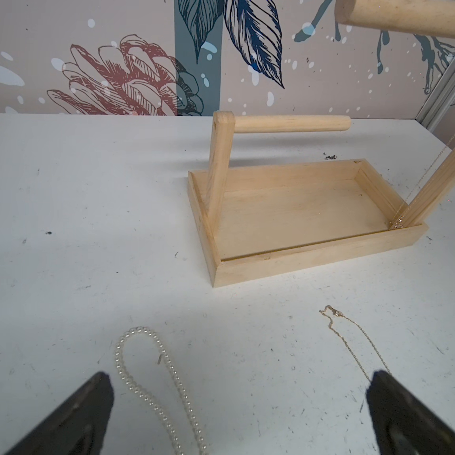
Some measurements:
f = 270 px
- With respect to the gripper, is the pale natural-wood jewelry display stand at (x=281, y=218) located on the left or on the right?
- Right, I think.
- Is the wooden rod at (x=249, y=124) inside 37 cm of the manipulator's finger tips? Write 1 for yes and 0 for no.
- 1
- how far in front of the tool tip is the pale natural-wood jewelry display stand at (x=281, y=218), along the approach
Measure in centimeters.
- 28.5 cm ahead.
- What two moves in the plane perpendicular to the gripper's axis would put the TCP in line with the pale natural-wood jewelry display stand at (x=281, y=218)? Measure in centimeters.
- It's 6.1 cm right and 6.8 cm down in the gripper's frame.
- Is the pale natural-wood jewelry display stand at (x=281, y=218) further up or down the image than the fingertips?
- The pale natural-wood jewelry display stand at (x=281, y=218) is further up in the image.
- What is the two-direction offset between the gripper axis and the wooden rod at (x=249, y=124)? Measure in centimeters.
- In the gripper's own frame, pointing the fingers straight at the wooden rod at (x=249, y=124) calls for a shift of 1.0 cm right and 6.0 cm up.
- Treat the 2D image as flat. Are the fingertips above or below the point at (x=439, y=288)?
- In the 2D image, the fingertips are below the point at (x=439, y=288).
